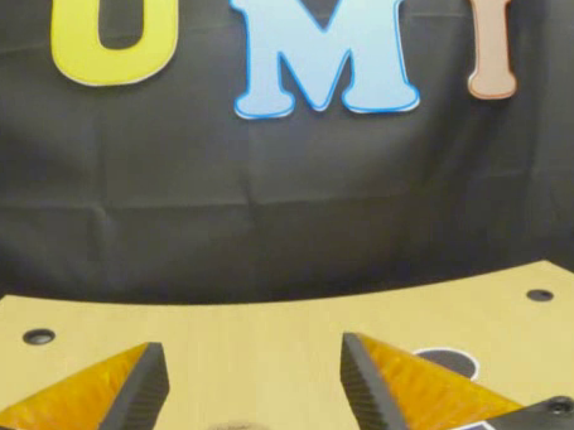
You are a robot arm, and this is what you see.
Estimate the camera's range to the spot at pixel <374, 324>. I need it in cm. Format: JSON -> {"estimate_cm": 66}
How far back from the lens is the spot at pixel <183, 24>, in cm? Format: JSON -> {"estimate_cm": 80}
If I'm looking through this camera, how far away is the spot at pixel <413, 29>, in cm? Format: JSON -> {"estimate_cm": 84}
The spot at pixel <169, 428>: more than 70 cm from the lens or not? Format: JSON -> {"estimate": false}
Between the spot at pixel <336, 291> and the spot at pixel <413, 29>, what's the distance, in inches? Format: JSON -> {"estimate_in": 30}
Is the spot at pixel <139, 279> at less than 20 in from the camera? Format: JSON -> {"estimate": false}
